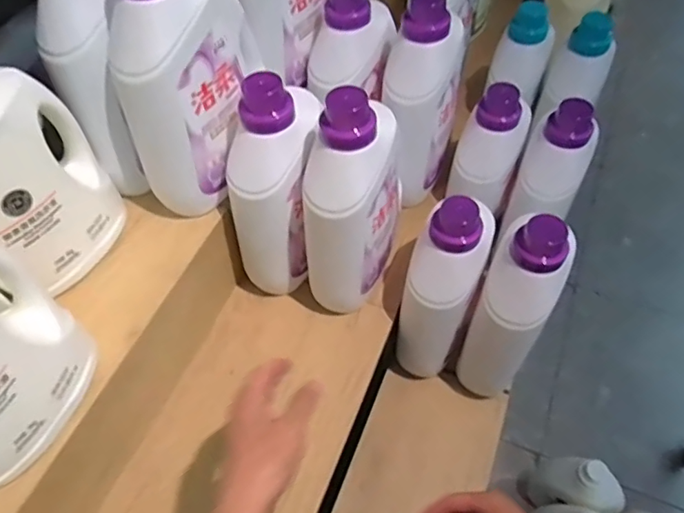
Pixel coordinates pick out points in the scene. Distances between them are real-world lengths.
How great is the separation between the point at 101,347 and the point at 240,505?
13.47 inches

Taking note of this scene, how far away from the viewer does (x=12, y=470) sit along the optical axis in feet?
1.72

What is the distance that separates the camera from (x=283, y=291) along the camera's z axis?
2.645 feet

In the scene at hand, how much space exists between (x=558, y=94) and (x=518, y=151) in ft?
0.63

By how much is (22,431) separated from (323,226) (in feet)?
1.27

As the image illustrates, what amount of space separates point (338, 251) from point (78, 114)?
0.36 metres

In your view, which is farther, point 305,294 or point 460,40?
point 305,294

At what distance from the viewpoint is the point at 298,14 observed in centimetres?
74.7

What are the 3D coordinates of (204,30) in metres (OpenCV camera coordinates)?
(-0.154, -0.253, 0.582)

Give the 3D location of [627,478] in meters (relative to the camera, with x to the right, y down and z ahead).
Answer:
(0.808, 0.630, 1.475)

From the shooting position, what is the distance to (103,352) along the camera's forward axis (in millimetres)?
612

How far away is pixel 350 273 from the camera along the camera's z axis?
72.6 cm

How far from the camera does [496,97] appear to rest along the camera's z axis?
2.571ft

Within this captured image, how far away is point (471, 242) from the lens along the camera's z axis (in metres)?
0.68

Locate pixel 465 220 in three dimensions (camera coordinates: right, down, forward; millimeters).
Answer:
(156, -46, 657)

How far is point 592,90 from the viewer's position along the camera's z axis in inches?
34.58

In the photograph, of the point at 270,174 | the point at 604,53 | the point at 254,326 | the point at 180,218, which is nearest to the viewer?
the point at 270,174

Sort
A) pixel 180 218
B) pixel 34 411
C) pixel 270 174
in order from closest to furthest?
1. pixel 34 411
2. pixel 270 174
3. pixel 180 218

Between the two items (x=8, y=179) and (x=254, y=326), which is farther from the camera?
(x=254, y=326)

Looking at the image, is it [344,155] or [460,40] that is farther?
[460,40]

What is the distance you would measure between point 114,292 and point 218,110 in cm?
26.4

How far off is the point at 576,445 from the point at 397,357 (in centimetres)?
96.3

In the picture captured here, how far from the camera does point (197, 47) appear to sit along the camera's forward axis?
22.86 inches
